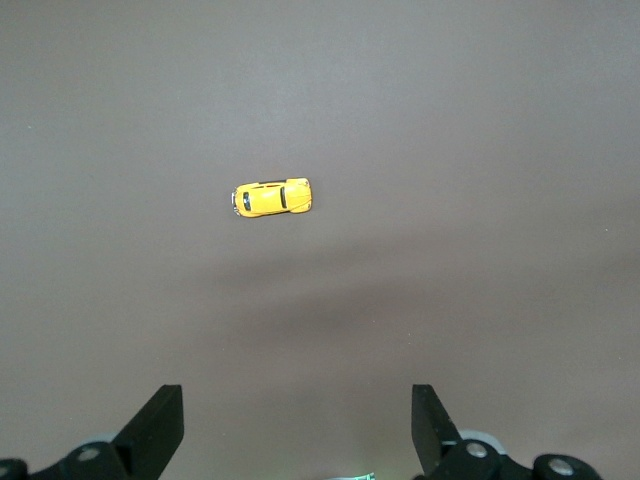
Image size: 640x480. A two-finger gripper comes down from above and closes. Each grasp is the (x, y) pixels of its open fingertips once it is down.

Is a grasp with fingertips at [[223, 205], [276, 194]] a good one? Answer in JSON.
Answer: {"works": false, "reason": "finger_hits_object"}

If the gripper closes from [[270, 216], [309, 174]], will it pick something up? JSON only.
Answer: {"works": false, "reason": "slips"}

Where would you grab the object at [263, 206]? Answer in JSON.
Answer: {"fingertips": [[271, 174], [275, 219]]}

